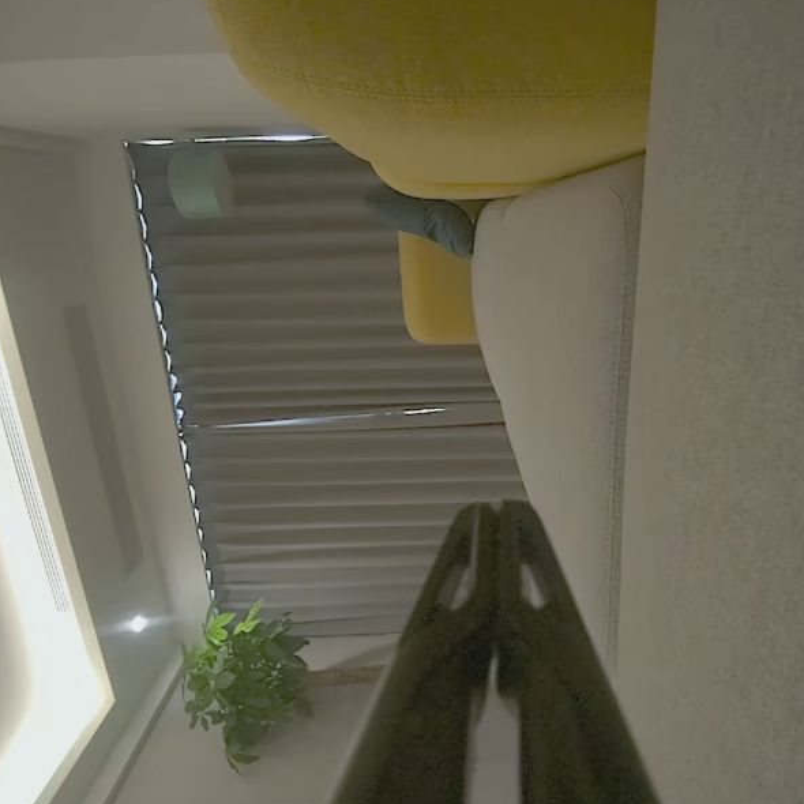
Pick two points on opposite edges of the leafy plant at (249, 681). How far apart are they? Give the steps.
Physical size ≈ 65.8 cm
Endpoints: (205, 628), (283, 722)
Size in the image = √((283 − 205)² + (722 − 628)²) = 122 px
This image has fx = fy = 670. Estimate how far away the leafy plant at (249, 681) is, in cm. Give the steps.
Depth = focal length × physical size / size in the image = 670 × 65.8 / 122 = 361.4 cm
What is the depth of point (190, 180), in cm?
319.5
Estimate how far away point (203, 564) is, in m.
4.128
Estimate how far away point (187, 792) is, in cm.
322.9
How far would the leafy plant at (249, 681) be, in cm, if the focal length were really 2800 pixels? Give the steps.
Depth = focal length × physical size / size in the image = 2800 × 65.8 / 122 = 1510.2 cm
